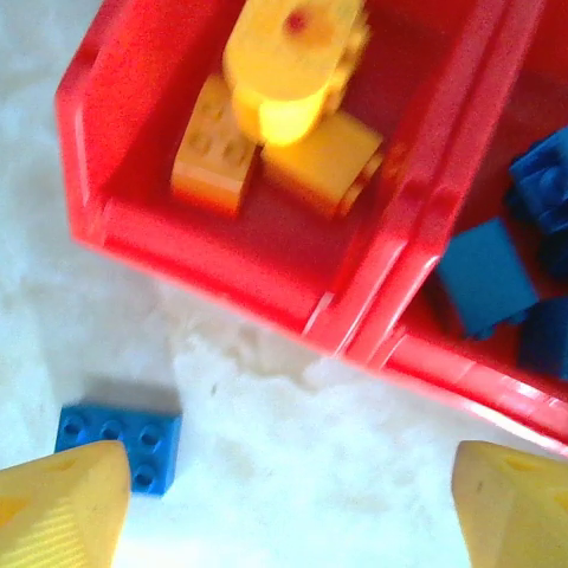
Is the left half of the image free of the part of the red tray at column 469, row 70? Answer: yes
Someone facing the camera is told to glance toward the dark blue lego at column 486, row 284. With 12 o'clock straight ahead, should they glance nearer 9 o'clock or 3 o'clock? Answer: 9 o'clock
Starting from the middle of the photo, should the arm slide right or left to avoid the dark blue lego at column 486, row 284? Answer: left
